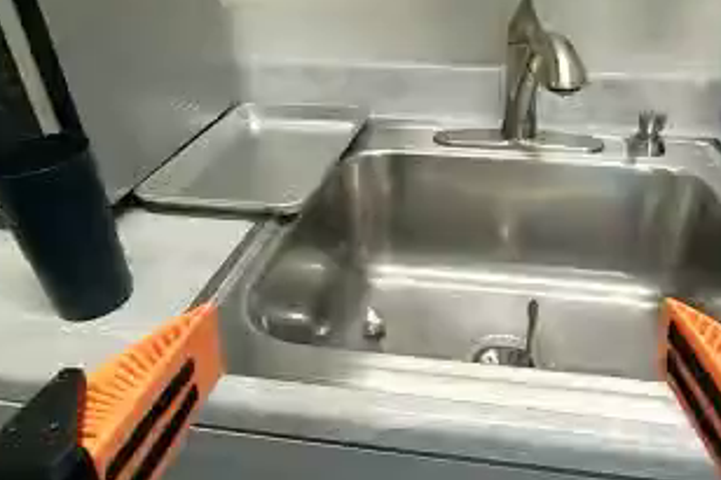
**Question:** Which way should someone move the dark cup so it appears centred left-to-right in the photo, with the camera unchanged?
**Answer:** Right

**Question:** quick one: does the dark cup move right or left to get to the tray located at x=261, y=160?
**Answer:** Right

**Question:** Does the dark cup lie farther from the camera than the tray located at x=261, y=160, or closer to it?
**Answer:** Closer

